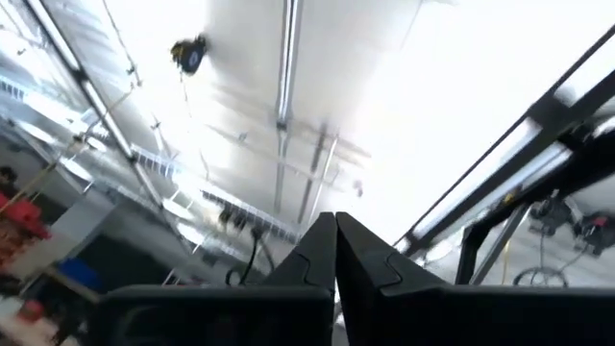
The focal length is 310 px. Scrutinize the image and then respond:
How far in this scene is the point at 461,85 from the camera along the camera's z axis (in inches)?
53.66

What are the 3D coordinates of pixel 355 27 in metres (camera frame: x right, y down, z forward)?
(0.208, -0.683, 1.422)

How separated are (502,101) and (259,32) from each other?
49.35 inches

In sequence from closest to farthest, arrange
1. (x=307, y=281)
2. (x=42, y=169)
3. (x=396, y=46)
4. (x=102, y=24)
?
(x=307, y=281) < (x=396, y=46) < (x=102, y=24) < (x=42, y=169)

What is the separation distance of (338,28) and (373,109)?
448 mm

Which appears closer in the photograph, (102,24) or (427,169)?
(427,169)

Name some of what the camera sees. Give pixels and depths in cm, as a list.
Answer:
- ceiling (384, 163): 189.7 cm

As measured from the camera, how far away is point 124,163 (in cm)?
310.3

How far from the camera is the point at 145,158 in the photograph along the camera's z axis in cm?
288.3

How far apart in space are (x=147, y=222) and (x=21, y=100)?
1.801 m

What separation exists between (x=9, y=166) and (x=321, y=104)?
3737mm

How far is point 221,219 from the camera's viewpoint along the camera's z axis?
3.076 metres

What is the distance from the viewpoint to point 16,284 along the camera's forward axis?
289.5 cm

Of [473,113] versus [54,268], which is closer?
[473,113]

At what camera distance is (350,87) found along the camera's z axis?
65.19 inches

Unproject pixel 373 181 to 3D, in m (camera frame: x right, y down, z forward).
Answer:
(0.416, 0.033, 2.040)

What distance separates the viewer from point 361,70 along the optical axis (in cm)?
155.4

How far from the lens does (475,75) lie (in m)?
1.311
